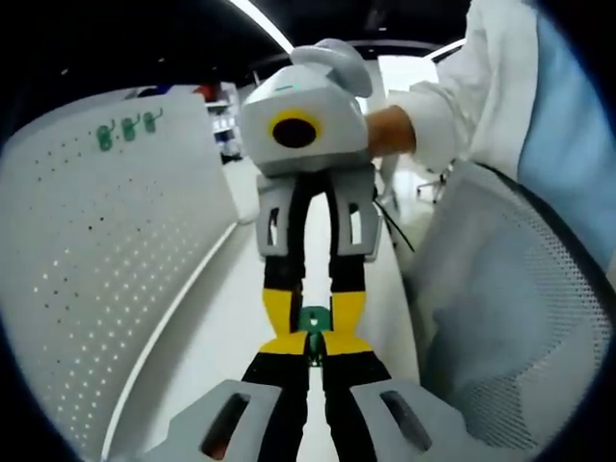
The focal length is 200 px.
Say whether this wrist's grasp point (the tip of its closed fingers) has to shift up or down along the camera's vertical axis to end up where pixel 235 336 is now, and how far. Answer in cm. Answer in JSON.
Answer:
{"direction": "down", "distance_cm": 8.5}

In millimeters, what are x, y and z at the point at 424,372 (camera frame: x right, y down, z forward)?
(130, 156, 166)

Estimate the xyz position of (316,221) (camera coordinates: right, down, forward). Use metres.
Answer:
(0.012, -0.030, 0.453)

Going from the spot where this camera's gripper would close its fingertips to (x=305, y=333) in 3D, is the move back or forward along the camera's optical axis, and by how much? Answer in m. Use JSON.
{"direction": "back", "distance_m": 0.018}

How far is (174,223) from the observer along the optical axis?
0.322 metres

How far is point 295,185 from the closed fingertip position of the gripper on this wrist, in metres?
0.088

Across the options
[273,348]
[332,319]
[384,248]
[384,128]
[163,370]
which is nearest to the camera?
[273,348]

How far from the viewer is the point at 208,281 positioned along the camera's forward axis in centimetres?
34.7

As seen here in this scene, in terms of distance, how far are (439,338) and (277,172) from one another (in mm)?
237

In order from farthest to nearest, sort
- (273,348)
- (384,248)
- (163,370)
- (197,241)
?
1. (197,241)
2. (384,248)
3. (163,370)
4. (273,348)

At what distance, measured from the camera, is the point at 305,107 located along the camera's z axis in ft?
0.277

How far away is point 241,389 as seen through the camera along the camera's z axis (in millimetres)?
49

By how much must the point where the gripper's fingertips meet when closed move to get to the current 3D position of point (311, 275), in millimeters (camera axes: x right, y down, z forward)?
(4, 12, 190)

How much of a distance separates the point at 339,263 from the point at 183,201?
14.16 inches

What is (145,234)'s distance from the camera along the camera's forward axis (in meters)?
0.255

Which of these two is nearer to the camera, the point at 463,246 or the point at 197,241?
the point at 463,246

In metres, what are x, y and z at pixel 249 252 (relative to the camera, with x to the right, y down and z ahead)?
(-0.124, 0.035, 0.403)

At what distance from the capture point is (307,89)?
7.9 cm

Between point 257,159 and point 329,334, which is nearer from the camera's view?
point 329,334

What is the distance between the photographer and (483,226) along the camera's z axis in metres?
0.149

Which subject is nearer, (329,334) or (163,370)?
(329,334)

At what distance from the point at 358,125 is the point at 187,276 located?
39.0 cm

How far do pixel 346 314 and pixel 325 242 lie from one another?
27.1cm

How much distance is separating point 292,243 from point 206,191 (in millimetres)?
371

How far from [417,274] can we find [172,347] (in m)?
0.376

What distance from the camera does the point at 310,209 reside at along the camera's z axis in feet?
1.679

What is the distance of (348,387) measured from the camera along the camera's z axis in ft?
0.174
